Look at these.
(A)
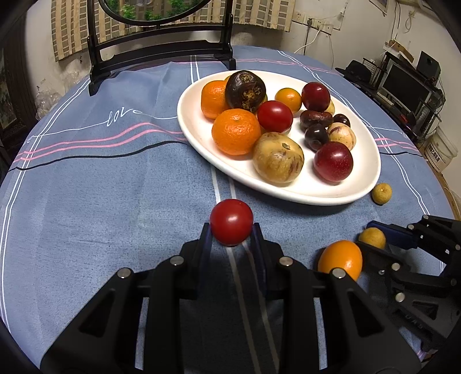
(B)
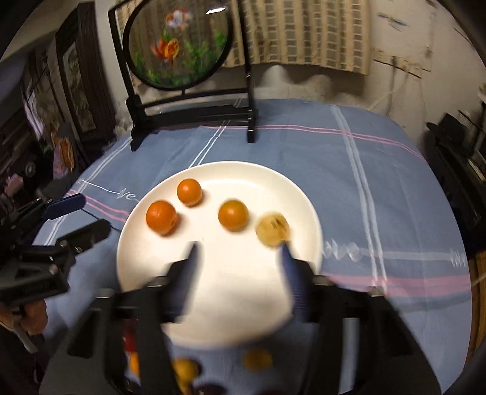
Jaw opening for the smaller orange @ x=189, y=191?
1.5 inches
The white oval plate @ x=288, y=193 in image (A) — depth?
4.5 inches
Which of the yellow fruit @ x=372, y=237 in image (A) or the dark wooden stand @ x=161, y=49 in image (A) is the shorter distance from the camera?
the yellow fruit
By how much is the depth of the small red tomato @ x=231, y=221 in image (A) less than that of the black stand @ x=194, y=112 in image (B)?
13.1 inches
